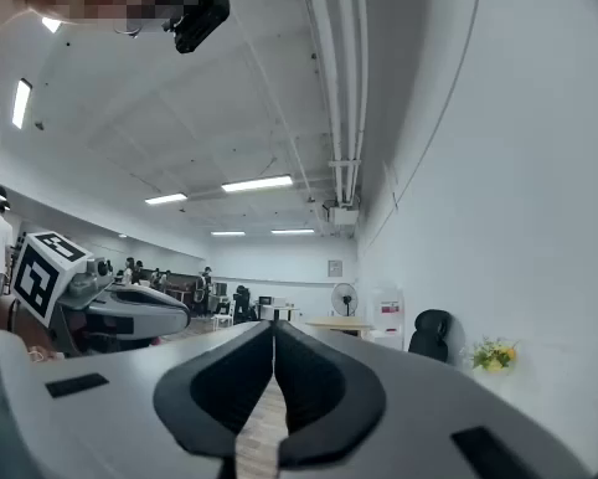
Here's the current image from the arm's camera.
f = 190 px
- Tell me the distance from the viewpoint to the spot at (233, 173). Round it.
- 351 centimeters
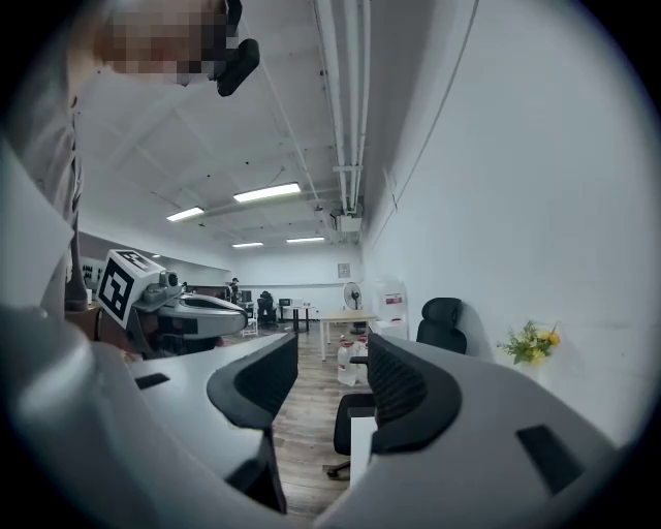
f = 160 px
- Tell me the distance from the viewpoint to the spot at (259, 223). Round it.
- 438 centimeters
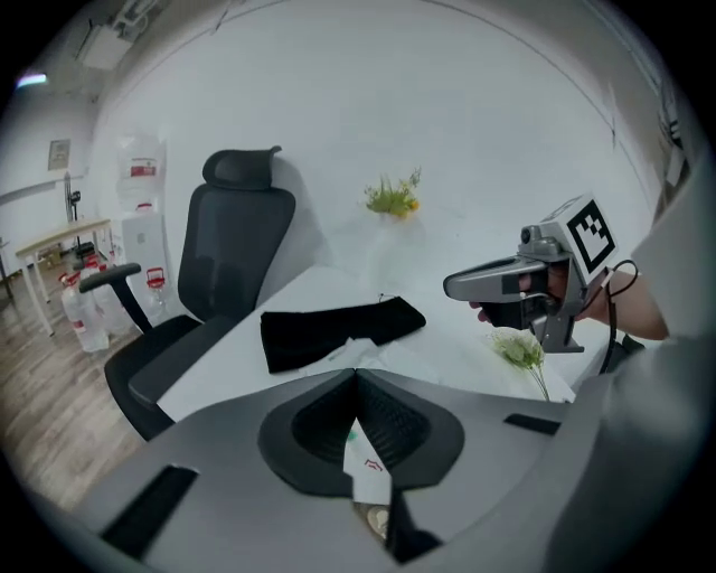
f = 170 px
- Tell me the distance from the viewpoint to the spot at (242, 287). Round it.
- 51 centimeters
